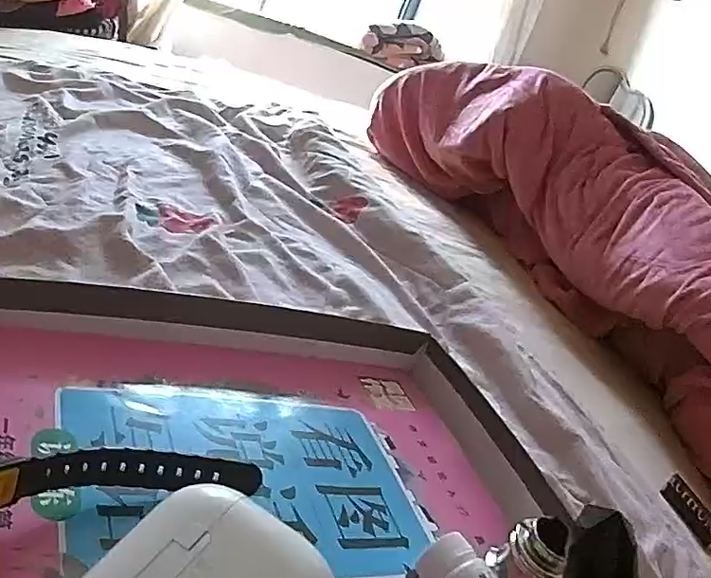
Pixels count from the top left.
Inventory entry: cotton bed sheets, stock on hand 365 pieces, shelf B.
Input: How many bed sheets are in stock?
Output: 365 pieces
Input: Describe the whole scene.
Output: A shallow, dark-rimmed box rests on a bed with a wrinkled, pale patterned sheet. It has a pink and blue cover with Chinese characters in it, with a black strap and a white rounded object in front. A bunched pink cover lies on the right, and bright light comes in from a window at the back.
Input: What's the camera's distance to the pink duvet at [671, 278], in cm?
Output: Approximately 59.7 centimeters
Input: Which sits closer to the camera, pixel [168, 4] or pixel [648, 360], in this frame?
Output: Pixel [648, 360]
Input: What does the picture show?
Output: It shows a bed with a bunched pink cover and, in front, a shallow box holding a book cover with Chinese writing.
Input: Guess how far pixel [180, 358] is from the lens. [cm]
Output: Approximately 30.2 centimeters
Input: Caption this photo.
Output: A shallow box with a pink and blue book and small items sits on a rumpled bed.
